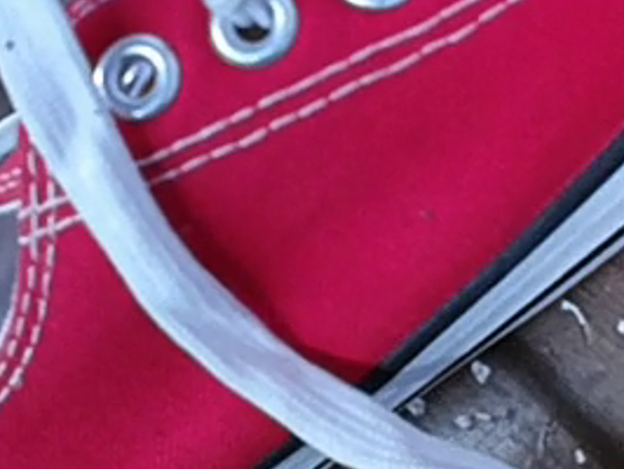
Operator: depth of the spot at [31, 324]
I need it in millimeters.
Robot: 99 mm
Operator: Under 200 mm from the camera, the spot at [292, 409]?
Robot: yes
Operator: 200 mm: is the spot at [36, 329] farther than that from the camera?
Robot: no
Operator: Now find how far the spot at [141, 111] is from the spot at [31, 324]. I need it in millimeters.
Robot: 32 mm
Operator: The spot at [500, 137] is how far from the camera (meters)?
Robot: 0.093 m
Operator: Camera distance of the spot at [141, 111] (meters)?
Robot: 0.090 m
